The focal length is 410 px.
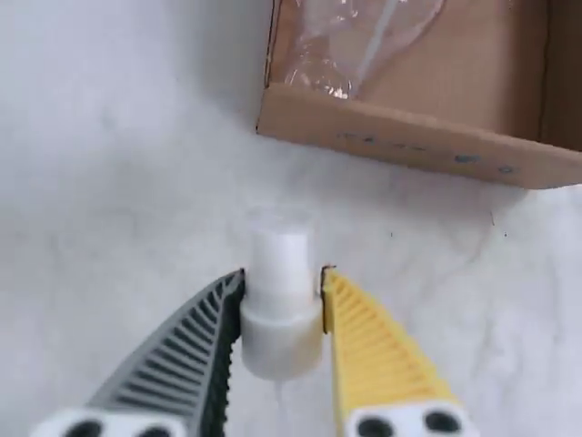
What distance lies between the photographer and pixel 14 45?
0.662 feet

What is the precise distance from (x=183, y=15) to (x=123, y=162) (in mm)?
88

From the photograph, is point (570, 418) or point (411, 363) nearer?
point (411, 363)

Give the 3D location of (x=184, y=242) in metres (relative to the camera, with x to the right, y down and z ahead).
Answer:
(-0.053, 0.011, 0.201)

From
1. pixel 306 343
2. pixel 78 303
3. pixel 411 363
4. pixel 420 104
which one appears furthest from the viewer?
pixel 420 104

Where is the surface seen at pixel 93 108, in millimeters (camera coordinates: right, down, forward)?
(-99, -55, 204)

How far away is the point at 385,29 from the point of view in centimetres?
22.9

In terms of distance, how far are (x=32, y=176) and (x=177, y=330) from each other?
140 millimetres

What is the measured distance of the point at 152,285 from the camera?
0.195m

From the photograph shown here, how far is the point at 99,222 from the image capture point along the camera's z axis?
196mm

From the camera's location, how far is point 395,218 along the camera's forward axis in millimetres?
219

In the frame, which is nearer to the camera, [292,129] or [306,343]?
[306,343]

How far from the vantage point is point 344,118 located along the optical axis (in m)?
0.179

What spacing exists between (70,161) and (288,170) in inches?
4.18

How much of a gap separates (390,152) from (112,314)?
0.513 feet

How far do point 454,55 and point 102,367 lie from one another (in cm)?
24.9

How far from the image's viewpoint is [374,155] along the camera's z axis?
0.220 meters

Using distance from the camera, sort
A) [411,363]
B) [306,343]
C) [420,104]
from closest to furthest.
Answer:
1. [411,363]
2. [306,343]
3. [420,104]

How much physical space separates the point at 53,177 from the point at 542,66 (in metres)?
0.283

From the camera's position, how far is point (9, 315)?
184mm

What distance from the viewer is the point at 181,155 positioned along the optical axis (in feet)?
0.680

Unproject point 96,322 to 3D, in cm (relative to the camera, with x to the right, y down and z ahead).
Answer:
(-9.0, 4.7, 18.9)
